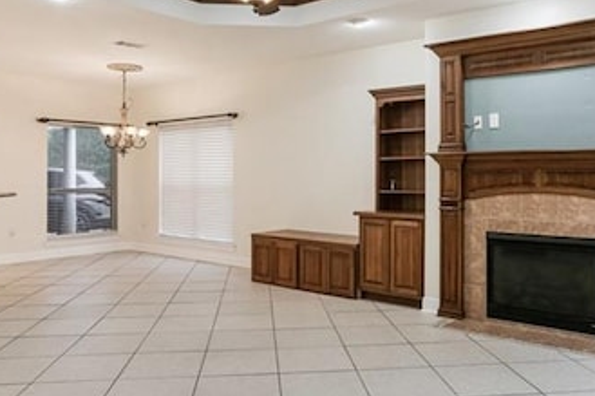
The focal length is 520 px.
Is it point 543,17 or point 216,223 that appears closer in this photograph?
point 543,17

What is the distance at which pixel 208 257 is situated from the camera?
8384 mm

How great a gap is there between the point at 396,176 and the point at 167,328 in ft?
9.93

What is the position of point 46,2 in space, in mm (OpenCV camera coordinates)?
(-2249, -1764, 4737)

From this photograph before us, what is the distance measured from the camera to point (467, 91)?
16.1ft

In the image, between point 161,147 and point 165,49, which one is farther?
point 161,147

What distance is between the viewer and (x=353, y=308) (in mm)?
5478

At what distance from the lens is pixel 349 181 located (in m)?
6.46

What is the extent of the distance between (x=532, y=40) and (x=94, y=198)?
7873 mm

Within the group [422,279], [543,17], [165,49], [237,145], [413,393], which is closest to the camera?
[413,393]

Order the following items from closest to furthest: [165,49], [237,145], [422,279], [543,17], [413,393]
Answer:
[413,393], [543,17], [422,279], [165,49], [237,145]

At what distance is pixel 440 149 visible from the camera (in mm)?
5018

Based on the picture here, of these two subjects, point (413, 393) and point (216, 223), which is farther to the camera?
point (216, 223)

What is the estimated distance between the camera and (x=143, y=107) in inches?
375

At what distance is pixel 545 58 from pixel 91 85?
24.8 ft

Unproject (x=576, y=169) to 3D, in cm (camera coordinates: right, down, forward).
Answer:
(238, -25, 432)

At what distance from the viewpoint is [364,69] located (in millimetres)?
6345

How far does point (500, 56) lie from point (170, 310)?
160 inches

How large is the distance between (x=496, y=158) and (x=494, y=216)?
54cm

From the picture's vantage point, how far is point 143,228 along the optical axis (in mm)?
9636

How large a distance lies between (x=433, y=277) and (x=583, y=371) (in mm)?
1788

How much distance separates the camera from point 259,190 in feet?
24.8

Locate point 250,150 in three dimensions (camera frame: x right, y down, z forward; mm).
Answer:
(-674, -701, 7667)
